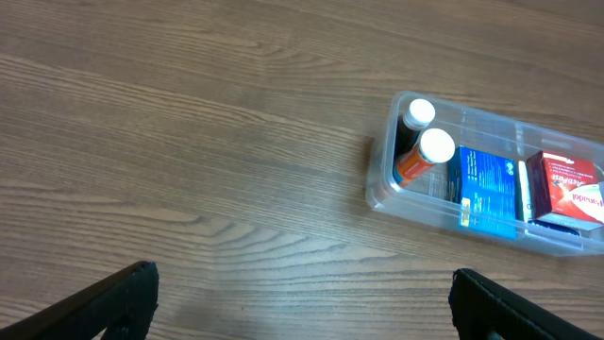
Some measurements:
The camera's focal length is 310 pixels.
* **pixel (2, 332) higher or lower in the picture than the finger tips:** Lower.
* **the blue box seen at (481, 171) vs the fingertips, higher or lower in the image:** Higher.
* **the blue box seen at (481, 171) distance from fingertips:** 16 in.
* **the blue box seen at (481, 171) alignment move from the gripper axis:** 10 in right and 4 in down.
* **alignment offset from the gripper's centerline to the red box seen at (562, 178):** 13 in right and 4 in down.
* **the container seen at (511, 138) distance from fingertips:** 16 in.
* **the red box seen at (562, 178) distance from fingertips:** 17 in.
